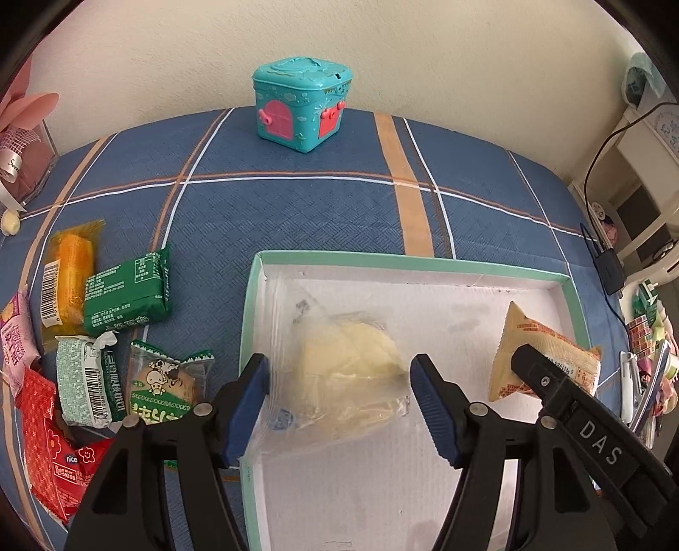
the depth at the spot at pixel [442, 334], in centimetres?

Its depth is about 17.3 centimeters.

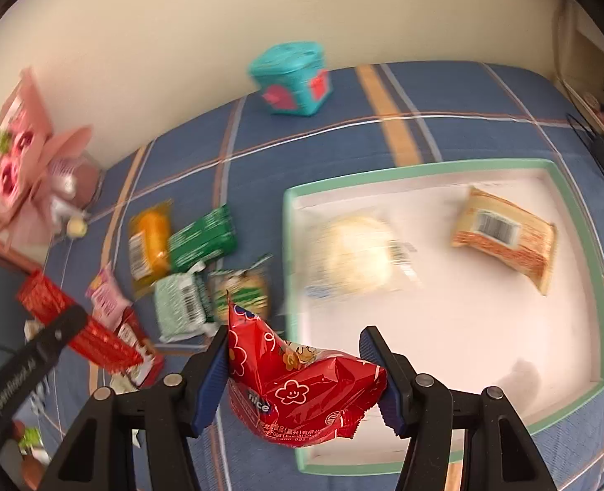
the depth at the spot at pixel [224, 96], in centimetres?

Its depth is about 40.3 centimeters.

